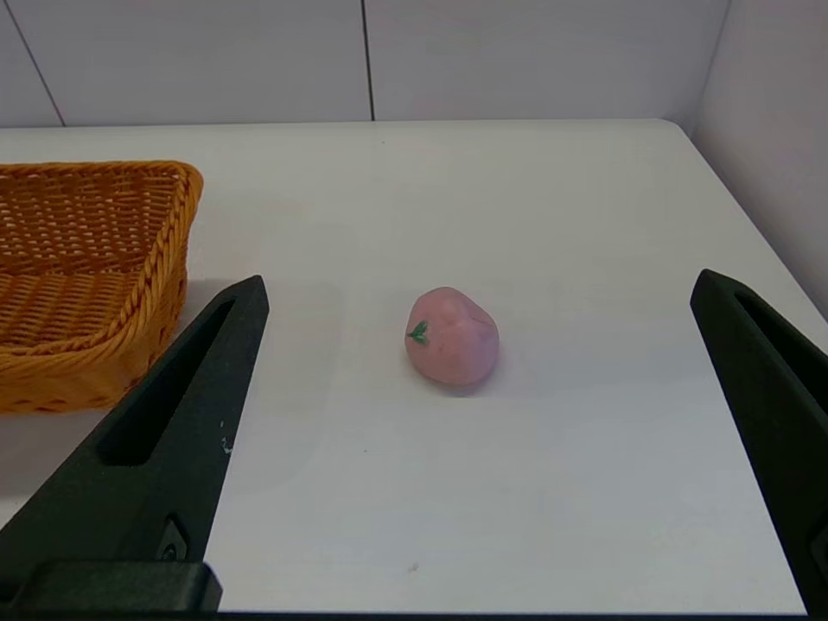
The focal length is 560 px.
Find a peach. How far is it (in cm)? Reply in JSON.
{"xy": [452, 337], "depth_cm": 30.8}
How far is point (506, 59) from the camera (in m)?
0.62
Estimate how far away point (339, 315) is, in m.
0.39
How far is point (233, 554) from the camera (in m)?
0.26
